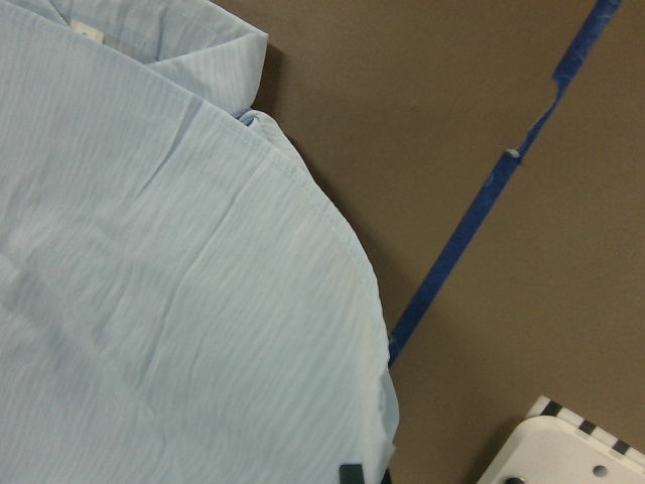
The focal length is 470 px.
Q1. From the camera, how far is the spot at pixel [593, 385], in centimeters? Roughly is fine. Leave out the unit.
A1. 25

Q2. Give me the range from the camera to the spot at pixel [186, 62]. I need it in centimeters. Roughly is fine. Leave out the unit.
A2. 27

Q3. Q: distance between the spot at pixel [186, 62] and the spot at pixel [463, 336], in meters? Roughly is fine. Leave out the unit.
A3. 0.22

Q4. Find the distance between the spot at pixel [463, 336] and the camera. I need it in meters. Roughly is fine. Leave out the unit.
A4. 0.26

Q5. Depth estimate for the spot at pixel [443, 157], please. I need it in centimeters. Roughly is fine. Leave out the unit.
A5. 25

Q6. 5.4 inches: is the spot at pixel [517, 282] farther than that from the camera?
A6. Yes.

